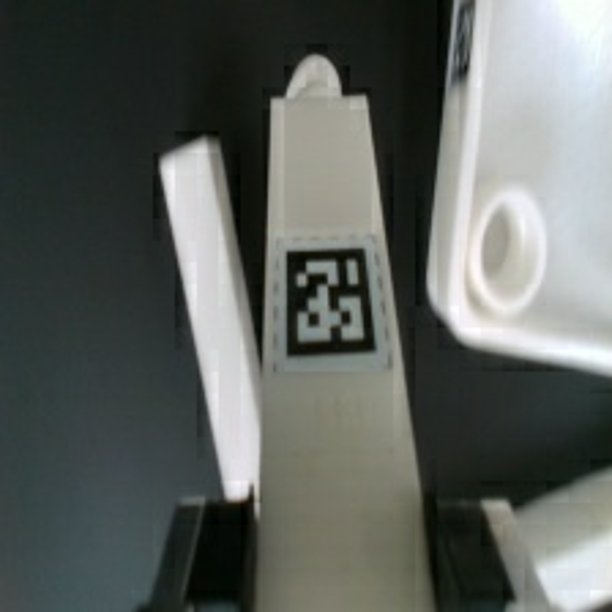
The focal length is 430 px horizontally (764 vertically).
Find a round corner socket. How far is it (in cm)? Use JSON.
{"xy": [506, 252], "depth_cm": 21.2}
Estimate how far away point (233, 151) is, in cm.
21.1
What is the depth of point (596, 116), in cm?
20.9
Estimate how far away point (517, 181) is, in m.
0.211
